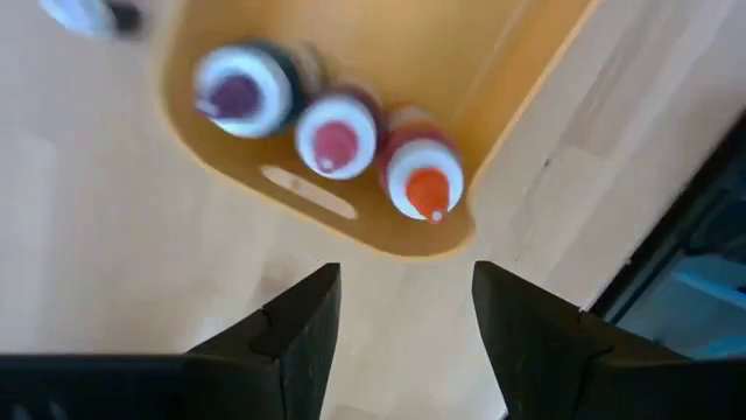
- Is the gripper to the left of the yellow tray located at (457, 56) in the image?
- Yes.
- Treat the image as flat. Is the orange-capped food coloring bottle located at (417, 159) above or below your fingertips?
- In the image, the orange-capped food coloring bottle located at (417, 159) is above the fingertips.
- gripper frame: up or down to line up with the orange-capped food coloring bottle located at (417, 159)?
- Move the gripper up.
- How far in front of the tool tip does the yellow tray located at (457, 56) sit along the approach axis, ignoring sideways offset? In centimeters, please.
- Something like 12.9 cm.
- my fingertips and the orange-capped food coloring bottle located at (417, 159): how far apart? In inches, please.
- I'd put it at 1.8 in.
